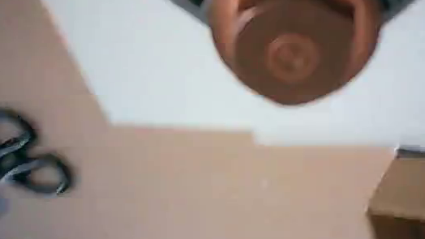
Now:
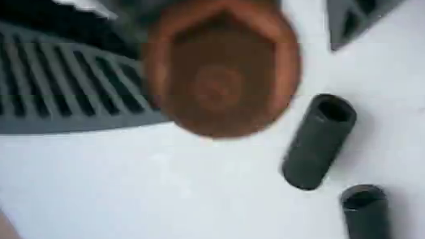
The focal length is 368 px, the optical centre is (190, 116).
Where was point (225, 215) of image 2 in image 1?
out of view
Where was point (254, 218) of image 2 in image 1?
out of view
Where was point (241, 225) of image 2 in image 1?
out of view
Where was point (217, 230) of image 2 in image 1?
out of view
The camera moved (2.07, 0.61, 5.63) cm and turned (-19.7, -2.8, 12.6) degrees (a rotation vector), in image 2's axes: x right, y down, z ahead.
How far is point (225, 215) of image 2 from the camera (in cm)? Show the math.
In image 1: out of view, so can't triangulate
Depth by eye ~ 26.6 cm
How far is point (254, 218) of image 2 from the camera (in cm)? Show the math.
In image 1: out of view, so can't triangulate
Depth by eye ~ 27.4 cm
